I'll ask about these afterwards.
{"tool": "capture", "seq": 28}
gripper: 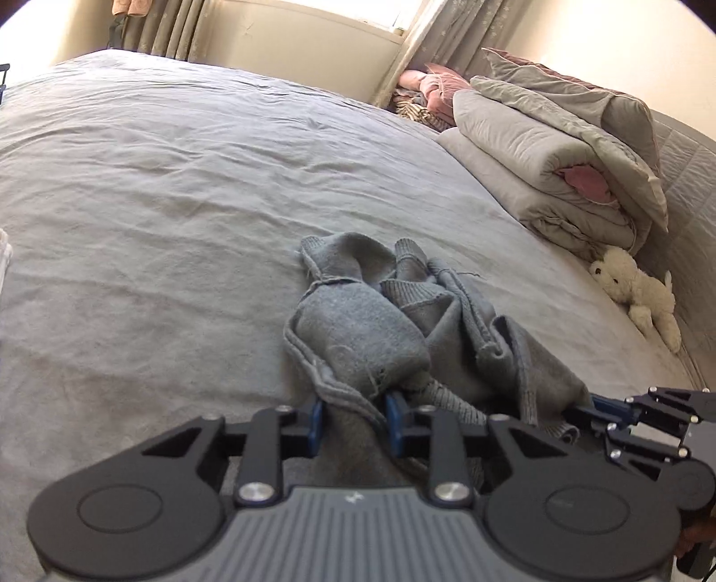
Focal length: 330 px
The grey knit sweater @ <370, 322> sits 0.164 metres from the camera.
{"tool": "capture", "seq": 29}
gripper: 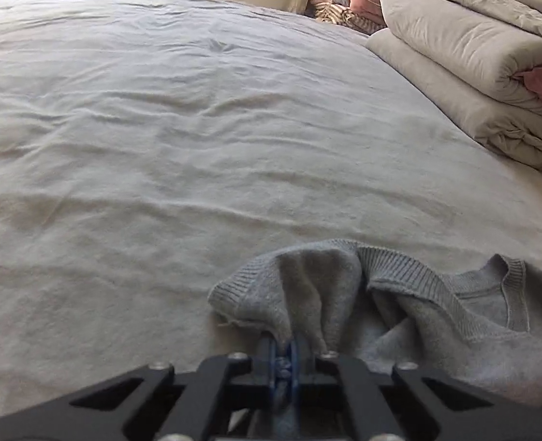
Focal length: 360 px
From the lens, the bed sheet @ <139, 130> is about 0.291 metres away.
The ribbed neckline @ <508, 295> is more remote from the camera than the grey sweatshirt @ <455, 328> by 0.045 metres.
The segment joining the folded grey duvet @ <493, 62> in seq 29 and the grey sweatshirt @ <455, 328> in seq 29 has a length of 0.552 metres.
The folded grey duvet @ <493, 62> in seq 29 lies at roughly 0.500 metres from the camera.
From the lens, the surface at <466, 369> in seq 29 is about 0.159 metres away.
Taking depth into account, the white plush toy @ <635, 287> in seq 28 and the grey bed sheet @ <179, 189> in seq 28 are 0.807 metres apart.
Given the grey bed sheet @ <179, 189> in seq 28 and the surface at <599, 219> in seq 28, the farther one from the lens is the surface at <599, 219> in seq 28.
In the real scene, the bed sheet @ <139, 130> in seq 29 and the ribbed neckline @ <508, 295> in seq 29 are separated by 0.320 metres, point to point.
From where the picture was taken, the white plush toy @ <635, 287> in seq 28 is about 0.525 metres away.
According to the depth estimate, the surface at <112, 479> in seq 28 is 0.053 metres from the camera.
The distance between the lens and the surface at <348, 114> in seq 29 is 0.455 metres.
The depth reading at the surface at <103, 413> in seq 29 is 0.063 metres.
